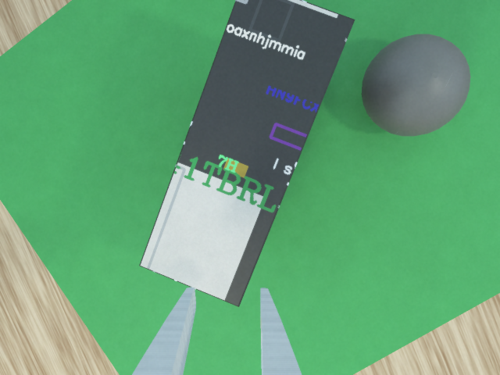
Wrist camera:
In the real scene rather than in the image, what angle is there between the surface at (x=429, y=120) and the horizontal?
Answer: approximately 50 deg
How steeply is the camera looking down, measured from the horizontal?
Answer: approximately 83 deg
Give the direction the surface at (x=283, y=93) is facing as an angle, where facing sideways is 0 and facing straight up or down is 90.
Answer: approximately 90 deg
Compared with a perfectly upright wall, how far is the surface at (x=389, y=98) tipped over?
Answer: approximately 41 deg
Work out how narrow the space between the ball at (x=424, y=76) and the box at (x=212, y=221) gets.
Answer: approximately 0.026 metres
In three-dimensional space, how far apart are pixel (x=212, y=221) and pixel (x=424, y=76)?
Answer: approximately 0.151 metres
